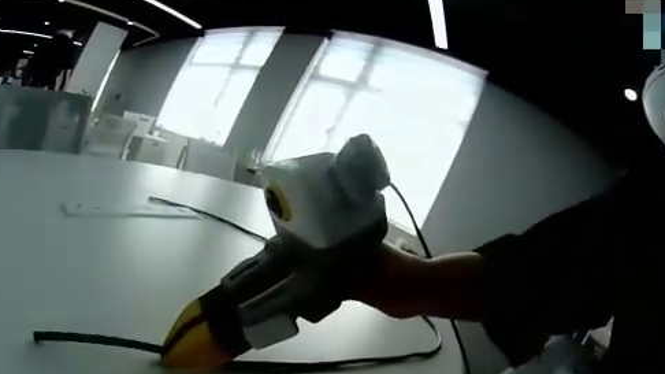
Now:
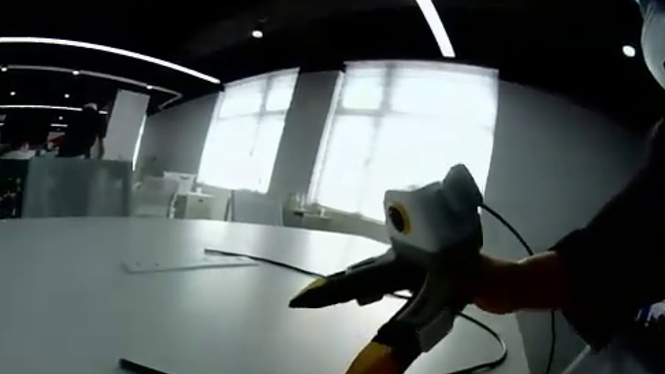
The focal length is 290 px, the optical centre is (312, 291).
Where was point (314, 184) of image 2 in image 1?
[272, 143]
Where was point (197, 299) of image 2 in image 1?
[131, 249]
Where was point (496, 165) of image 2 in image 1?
[461, 160]
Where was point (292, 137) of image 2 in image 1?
[260, 94]
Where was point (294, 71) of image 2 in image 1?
[279, 30]
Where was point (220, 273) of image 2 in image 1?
[160, 223]
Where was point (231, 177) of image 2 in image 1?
[191, 125]
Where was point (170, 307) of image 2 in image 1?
[102, 256]
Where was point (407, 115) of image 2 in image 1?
[381, 93]
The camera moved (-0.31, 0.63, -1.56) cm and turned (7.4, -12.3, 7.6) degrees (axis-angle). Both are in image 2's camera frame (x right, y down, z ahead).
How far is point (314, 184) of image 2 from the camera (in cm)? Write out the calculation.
In image 1: (272, 143)
Lens distortion: too large to triangulate
Depth: about 316.0 cm
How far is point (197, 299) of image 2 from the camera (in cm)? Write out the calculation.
In image 1: (131, 249)
Lens distortion: too large to triangulate
Depth: about 37.6 cm
